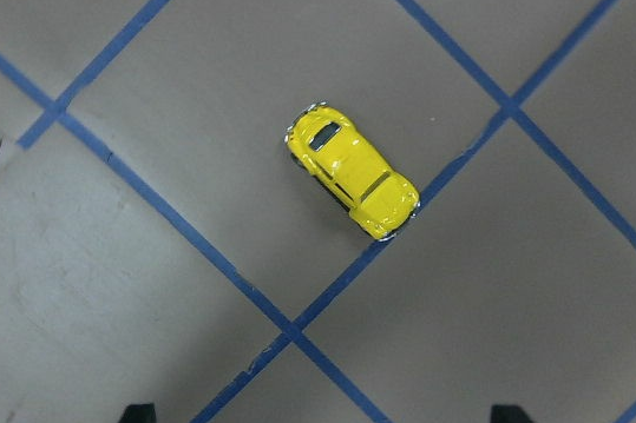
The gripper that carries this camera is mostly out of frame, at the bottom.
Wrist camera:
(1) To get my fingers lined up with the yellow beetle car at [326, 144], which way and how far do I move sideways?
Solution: right: 0.7 in
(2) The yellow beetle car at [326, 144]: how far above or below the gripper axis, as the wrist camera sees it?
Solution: up: 3.4 in
